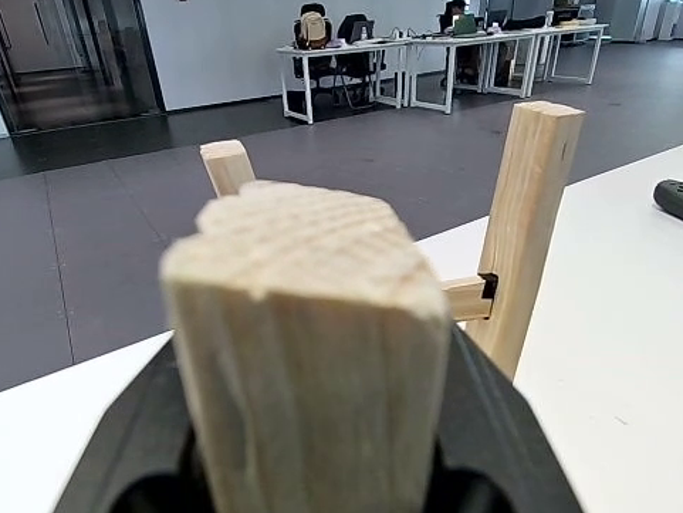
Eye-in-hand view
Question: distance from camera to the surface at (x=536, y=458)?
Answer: 56 millimeters.

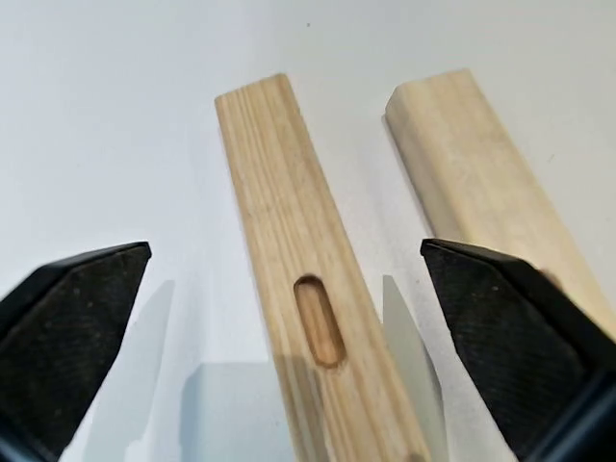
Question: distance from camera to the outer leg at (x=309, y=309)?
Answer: 106 millimeters.

